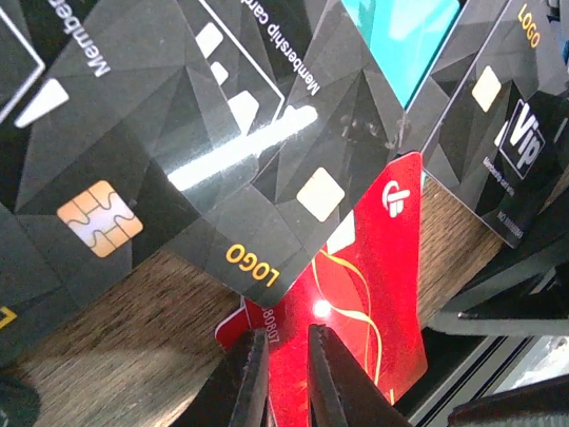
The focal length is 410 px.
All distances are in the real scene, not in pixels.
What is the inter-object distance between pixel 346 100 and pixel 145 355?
0.066m

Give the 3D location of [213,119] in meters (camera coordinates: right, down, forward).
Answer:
(-0.012, -0.016, 0.070)

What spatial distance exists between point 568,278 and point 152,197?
16.6 cm

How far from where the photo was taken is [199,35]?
63mm

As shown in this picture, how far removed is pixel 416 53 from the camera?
0.300ft

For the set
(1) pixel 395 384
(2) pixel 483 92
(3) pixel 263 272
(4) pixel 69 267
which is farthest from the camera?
(1) pixel 395 384

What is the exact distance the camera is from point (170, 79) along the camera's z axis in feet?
0.207

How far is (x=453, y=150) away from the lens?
11.3 cm

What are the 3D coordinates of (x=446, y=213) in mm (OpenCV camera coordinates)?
(51, 0, 129)

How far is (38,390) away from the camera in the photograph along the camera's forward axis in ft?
0.236

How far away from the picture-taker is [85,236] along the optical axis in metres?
0.064

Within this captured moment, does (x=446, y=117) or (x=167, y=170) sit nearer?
(x=167, y=170)

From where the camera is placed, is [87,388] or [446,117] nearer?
[87,388]

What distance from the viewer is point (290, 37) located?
2.84 inches

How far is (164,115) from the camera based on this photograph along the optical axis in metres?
0.065

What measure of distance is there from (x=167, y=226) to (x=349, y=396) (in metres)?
0.040

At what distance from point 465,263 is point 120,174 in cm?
12.8

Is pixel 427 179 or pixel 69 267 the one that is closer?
pixel 69 267

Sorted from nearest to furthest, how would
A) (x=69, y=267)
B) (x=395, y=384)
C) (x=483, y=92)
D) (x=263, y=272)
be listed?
(x=69, y=267)
(x=263, y=272)
(x=483, y=92)
(x=395, y=384)

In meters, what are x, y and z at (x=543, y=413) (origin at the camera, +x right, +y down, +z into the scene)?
(0.076, 0.059, 0.121)

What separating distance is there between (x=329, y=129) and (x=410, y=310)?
71 mm

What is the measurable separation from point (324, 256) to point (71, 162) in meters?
0.058

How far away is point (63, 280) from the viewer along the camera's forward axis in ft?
0.212
